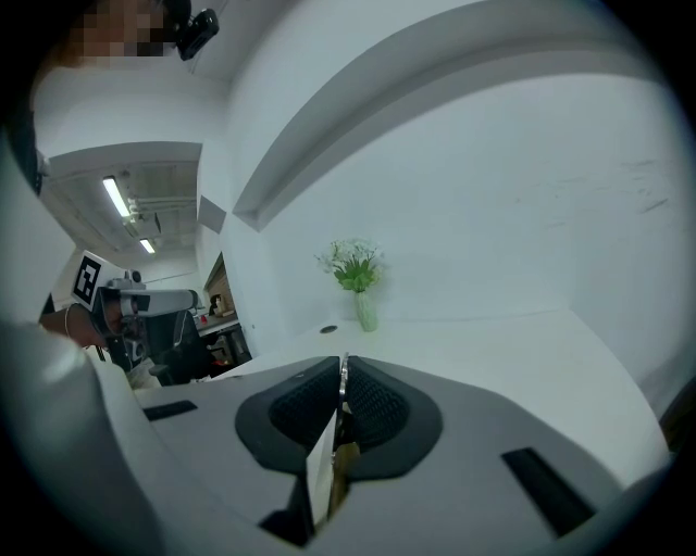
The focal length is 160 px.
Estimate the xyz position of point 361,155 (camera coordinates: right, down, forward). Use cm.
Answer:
(4.9, -40.1, 46.8)

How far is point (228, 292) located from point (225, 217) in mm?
1830

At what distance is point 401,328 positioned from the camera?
457 millimetres

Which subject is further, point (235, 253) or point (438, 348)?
point (235, 253)

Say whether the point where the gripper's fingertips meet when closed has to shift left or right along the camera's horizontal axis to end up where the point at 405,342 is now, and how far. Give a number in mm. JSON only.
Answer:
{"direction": "right", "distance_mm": 153}

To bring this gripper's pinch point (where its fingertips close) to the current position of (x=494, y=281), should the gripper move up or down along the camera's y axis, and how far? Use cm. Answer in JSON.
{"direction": "up", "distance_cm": 4.2}

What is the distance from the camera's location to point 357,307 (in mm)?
493

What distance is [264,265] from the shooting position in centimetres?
106.5

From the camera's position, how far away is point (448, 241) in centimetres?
37.1

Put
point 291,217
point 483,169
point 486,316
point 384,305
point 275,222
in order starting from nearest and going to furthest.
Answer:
point 483,169 → point 486,316 → point 384,305 → point 291,217 → point 275,222

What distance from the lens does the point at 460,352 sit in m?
0.274

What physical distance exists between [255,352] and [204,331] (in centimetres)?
78.5

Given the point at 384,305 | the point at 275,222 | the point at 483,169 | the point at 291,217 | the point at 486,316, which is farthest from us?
the point at 275,222

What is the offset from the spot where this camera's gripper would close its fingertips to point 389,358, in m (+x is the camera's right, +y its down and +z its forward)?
(0.103, 0.129, 0.230)

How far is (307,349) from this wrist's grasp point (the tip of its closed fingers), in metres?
0.427

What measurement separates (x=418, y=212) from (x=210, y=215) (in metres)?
1.362

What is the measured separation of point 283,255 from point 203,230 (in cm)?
270.2

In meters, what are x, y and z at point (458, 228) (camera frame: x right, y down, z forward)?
(0.274, -0.120, 0.349)

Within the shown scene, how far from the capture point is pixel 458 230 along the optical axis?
1.149ft

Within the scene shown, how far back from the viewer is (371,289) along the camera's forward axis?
55.1 centimetres

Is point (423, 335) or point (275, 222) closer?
point (423, 335)

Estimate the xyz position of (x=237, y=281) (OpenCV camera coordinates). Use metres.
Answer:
(-0.726, 0.030, 0.979)

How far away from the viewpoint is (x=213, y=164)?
2.777 ft

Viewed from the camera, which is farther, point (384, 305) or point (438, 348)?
point (384, 305)

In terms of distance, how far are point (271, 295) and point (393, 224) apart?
0.937m

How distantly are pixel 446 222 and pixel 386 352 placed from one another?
1.158 ft

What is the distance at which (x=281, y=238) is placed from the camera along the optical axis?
2.847ft
